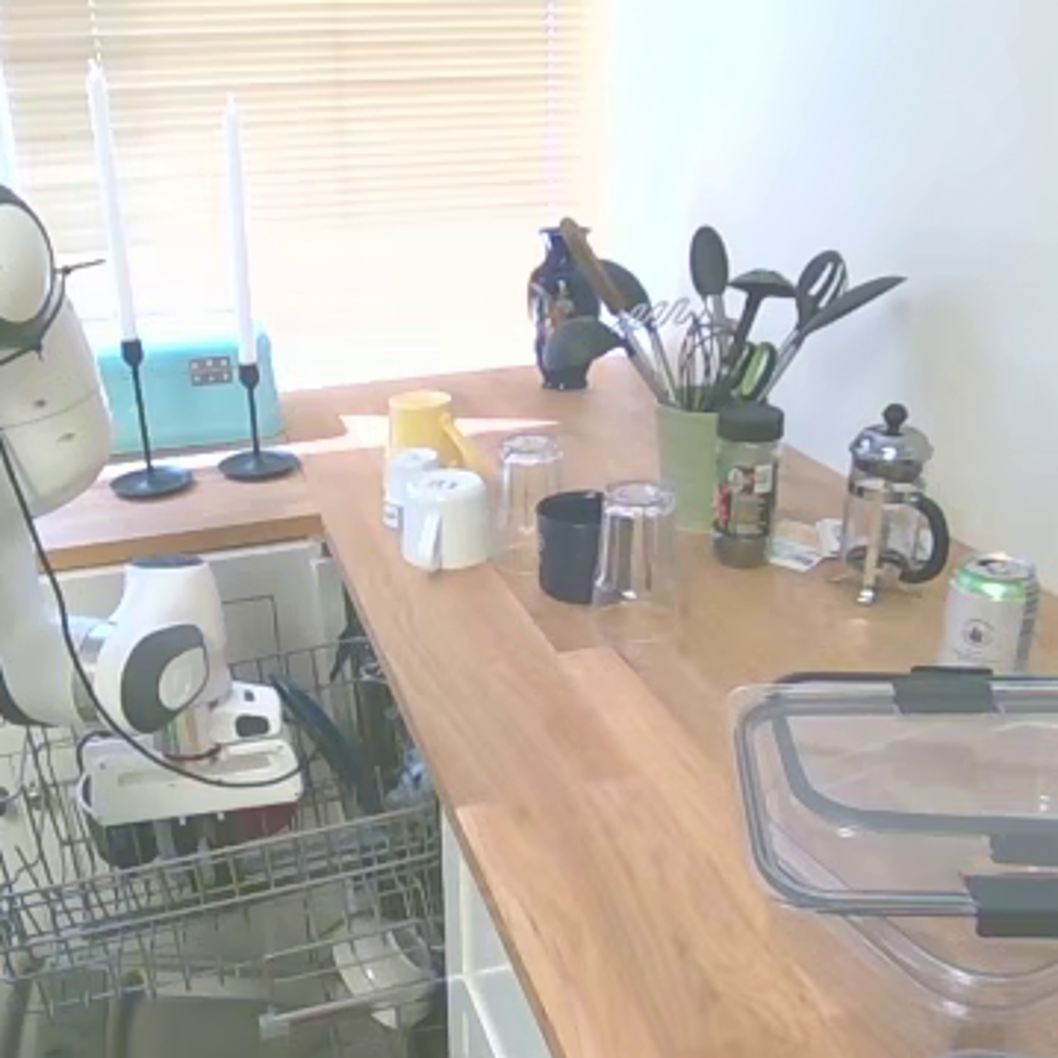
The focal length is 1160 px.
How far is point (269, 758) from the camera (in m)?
1.089
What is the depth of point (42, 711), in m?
0.960
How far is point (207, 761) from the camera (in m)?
1.085
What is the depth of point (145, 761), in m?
1.076
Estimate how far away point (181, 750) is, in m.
1.049
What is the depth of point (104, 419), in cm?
84.3
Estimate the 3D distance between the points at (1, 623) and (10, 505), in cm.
13.6
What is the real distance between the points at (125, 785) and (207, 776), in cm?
7.7
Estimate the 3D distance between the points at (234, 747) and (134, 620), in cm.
17.8
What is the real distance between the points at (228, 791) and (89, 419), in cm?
42.0
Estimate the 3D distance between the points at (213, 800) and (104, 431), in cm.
41.0
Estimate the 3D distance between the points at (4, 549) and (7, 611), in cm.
5.9
